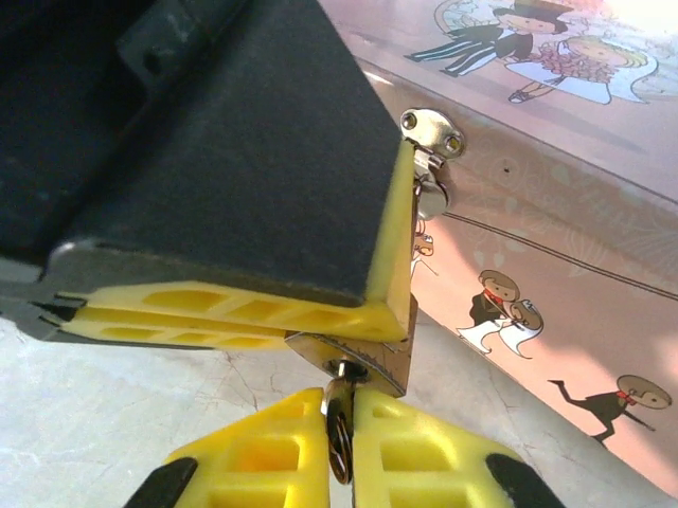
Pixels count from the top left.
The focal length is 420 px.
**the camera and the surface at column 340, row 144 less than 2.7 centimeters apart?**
No

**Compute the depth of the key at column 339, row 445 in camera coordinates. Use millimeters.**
73 millimeters

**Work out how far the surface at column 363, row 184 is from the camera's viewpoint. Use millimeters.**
61 millimeters

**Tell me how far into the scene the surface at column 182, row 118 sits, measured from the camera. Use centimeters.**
4.5 centimeters

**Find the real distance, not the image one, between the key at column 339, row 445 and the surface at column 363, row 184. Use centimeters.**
4.6 centimeters

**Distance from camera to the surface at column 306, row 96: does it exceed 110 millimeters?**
No

